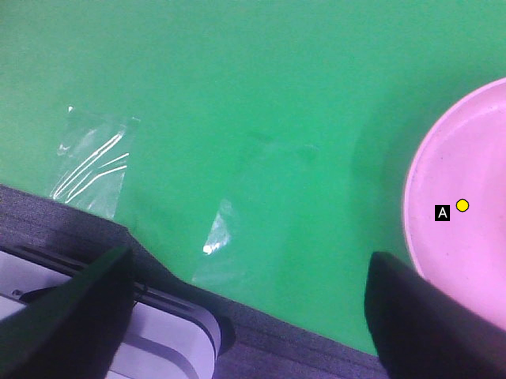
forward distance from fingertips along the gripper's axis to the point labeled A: 15.1 cm
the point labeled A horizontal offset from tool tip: 15.1 cm right
